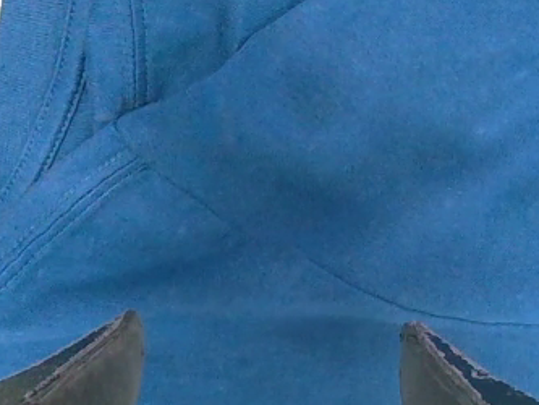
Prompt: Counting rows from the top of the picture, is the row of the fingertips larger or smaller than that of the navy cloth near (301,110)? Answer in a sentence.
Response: The row number is larger for the fingertips.

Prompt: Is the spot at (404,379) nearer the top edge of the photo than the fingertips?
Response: No.

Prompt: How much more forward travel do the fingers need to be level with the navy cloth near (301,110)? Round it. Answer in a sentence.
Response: Along the gripper's pointing direction, the navy cloth near (301,110) lies ahead of the fingertips by 8 centimetres.

